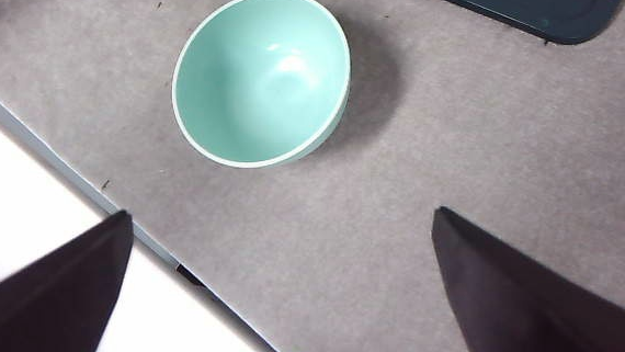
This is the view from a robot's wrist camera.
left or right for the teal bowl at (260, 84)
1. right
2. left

2

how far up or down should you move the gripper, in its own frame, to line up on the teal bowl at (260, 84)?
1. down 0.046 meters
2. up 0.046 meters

1

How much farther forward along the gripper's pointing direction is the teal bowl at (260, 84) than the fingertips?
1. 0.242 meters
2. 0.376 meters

1

